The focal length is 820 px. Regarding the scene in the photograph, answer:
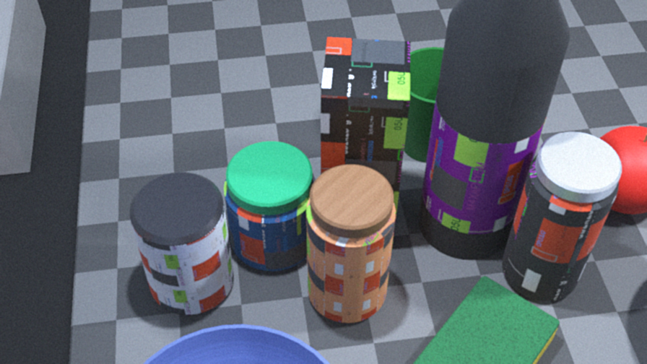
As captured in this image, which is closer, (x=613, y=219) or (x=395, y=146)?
(x=395, y=146)

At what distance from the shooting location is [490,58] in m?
0.566

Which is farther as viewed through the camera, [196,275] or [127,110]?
[127,110]

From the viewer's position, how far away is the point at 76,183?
1.742m

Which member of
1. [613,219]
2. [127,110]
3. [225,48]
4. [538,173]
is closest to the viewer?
[538,173]

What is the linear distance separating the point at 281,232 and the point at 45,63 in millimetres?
1488

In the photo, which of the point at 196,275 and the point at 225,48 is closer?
the point at 196,275

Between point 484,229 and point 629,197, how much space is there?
140 mm

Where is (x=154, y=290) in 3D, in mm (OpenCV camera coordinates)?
(-143, 92, 691)

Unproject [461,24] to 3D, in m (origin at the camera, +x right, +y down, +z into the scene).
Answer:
(0.097, -0.112, 0.579)

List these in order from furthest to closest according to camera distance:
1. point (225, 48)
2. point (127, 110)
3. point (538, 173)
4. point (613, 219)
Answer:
point (225, 48), point (127, 110), point (613, 219), point (538, 173)

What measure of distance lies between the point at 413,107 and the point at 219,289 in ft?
0.799

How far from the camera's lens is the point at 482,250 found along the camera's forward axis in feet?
2.406

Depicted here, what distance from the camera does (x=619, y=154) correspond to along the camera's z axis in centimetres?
73.3

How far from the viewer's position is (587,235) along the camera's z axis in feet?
2.093

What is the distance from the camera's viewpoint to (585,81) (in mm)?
897

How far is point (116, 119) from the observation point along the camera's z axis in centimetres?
85.6

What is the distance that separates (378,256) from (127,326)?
0.229 metres

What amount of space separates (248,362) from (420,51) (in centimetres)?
33.8

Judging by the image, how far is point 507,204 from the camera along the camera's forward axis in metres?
0.689

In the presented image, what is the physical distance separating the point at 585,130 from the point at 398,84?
31.9 cm

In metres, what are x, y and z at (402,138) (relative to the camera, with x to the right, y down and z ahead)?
(0.062, -0.034, 0.636)

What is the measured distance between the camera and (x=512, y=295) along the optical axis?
0.687 m
